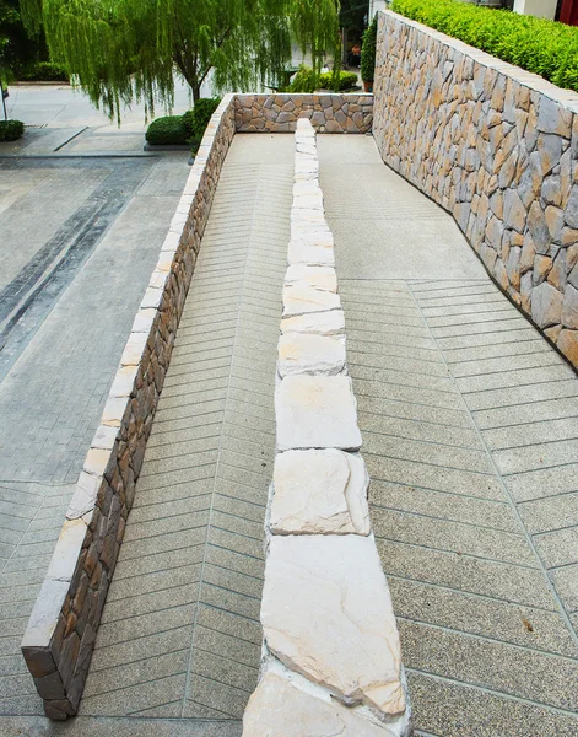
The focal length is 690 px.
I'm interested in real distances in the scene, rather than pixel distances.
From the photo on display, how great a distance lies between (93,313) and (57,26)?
10210 millimetres

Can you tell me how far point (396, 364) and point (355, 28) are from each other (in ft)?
95.4

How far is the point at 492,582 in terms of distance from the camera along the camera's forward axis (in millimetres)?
3426

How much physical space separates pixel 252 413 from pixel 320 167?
23.3ft

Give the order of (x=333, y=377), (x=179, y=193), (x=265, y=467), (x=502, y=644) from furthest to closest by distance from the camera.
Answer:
(x=179, y=193)
(x=265, y=467)
(x=333, y=377)
(x=502, y=644)

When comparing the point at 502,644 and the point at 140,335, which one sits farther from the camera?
the point at 140,335

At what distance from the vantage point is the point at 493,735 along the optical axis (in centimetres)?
275

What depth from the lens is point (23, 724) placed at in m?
4.09

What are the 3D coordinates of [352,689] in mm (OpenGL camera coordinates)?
(203, -1021, -2182)

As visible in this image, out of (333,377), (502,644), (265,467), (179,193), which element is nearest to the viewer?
(502,644)

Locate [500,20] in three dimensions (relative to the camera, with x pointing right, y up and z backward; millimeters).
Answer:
(2520, 4154, -8188)

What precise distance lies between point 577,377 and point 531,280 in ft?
3.72

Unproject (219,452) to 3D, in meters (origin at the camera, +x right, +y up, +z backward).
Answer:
(-0.52, -0.63, -5.14)

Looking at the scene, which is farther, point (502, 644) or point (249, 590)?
point (249, 590)

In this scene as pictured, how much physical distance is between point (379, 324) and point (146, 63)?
1606 cm

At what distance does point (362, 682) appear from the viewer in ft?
7.24

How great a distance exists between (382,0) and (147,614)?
72.4 feet

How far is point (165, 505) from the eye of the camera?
4926mm

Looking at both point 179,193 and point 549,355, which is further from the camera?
point 179,193

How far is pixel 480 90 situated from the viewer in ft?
23.5

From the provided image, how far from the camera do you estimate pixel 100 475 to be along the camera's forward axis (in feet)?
15.0

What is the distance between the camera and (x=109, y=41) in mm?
18125

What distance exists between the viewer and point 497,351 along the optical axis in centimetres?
548
